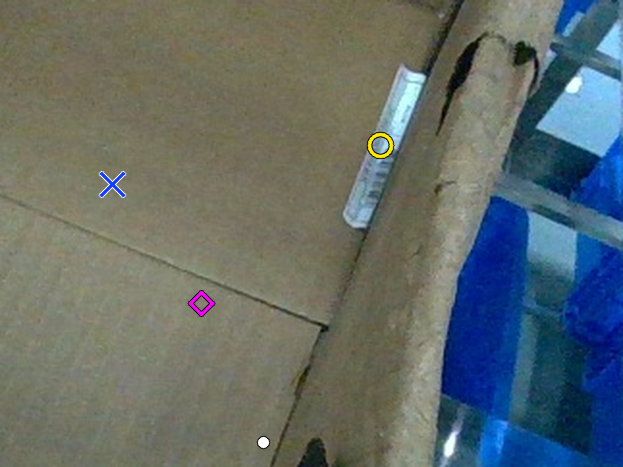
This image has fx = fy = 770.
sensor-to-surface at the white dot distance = 0.243 m.
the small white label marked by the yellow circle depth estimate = 0.295 m.
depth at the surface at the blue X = 0.274 m.
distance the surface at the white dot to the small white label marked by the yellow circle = 0.120 m.
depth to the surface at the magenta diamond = 0.260 m.
